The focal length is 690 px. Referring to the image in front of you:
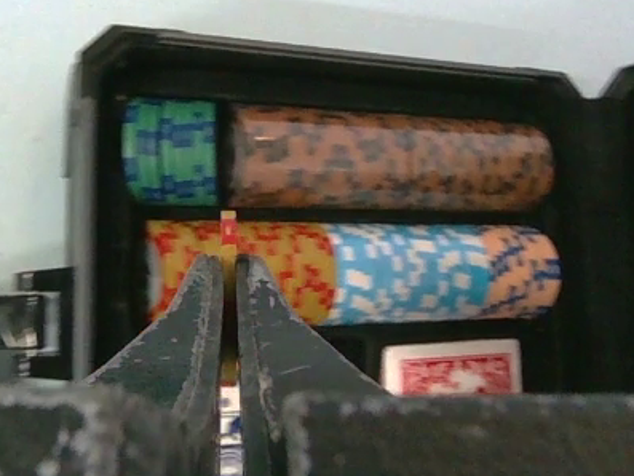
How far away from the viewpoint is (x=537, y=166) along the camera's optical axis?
0.971 ft

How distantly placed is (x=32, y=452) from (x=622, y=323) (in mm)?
300

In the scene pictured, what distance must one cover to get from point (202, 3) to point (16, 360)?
16.5 centimetres

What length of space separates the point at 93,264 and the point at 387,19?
7.45 inches

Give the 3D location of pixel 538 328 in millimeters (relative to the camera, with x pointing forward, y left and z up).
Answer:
(310, -94, -38)

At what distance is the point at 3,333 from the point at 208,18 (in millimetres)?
156

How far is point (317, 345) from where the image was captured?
96 mm

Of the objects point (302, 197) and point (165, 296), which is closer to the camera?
point (165, 296)

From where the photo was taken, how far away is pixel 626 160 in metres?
0.300

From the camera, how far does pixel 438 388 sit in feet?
0.971

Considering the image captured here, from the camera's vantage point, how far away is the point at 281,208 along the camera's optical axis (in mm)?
270

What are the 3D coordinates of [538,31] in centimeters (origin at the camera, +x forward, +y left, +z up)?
(36.6, -11.4, 10.8)

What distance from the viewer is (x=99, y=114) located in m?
0.222

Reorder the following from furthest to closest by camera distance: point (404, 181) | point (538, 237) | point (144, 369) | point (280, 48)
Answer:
point (538, 237) → point (404, 181) → point (280, 48) → point (144, 369)

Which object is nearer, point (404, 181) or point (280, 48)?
point (280, 48)

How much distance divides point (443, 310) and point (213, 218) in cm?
9.9

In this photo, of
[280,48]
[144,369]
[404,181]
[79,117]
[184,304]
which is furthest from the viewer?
[404,181]

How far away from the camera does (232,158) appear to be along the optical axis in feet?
0.818

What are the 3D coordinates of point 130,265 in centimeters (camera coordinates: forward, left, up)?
(23.3, 6.5, -1.0)

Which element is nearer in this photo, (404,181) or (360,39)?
(404,181)

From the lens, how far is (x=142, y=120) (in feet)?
0.757

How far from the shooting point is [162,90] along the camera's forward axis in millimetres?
242

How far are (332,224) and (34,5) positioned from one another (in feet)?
0.487
